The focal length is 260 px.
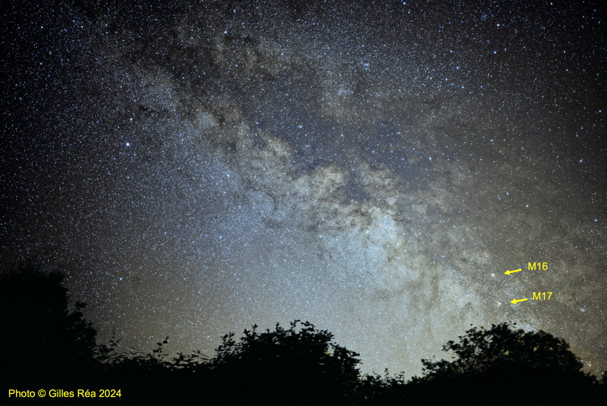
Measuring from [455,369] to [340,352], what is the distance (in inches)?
164

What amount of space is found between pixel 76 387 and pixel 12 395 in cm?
103

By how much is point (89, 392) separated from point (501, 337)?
13853mm

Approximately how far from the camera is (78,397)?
5629 mm

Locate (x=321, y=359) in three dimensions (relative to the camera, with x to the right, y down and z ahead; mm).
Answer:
(628, 5498, 9219)

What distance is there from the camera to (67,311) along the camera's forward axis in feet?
37.1

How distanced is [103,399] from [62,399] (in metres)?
0.72

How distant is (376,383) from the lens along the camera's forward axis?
31.7 ft

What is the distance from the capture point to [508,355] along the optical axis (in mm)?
8867

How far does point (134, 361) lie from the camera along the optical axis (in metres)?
7.90

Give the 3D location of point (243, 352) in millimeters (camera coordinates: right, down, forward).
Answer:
(-2006, 4994, 8742)

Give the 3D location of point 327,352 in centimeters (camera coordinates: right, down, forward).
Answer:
(87, 544, 957)

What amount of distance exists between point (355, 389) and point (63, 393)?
8099 millimetres

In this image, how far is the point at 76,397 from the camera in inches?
219

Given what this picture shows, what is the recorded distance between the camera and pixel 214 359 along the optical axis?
840cm

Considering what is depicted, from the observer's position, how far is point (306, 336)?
9.80 meters

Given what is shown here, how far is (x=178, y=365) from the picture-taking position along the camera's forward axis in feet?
25.8
